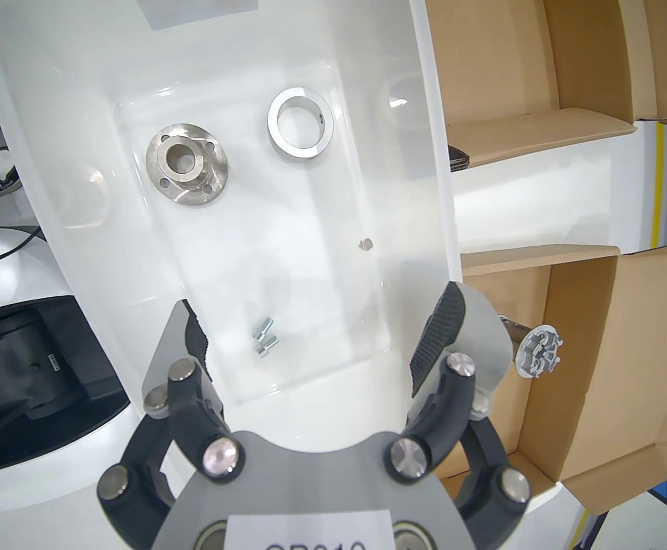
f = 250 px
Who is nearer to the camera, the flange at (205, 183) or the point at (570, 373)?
the flange at (205, 183)
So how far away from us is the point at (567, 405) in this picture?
28.0 centimetres
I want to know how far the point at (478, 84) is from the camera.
22.8 centimetres
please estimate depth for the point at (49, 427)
45.0 centimetres
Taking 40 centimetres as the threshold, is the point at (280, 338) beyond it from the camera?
nope
